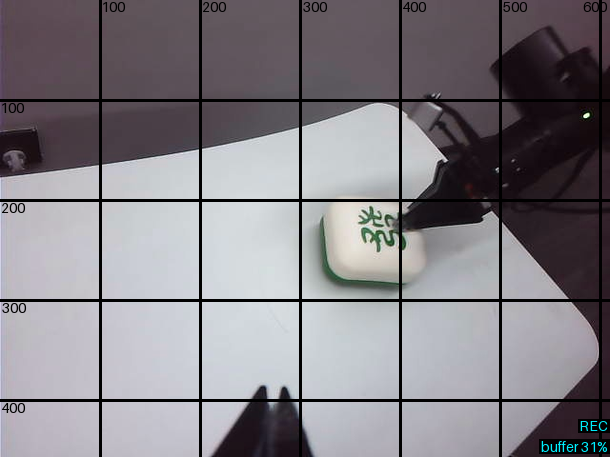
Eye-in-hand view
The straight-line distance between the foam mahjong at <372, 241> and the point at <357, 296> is 6.8 cm.
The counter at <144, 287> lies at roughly 38.8 cm from the camera.
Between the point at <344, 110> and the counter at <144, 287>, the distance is 89.1 cm.
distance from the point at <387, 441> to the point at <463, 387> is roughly 10.7 cm
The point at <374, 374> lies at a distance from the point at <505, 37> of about 118.1 cm.
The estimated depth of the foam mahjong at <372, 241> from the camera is 42.7 cm.
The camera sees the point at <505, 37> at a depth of 123.8 cm.
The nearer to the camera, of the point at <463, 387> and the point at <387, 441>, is the point at <387, 441>.
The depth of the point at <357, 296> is 45.8 cm.
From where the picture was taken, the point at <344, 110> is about 116.3 cm away.
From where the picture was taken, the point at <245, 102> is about 96.2 cm away.
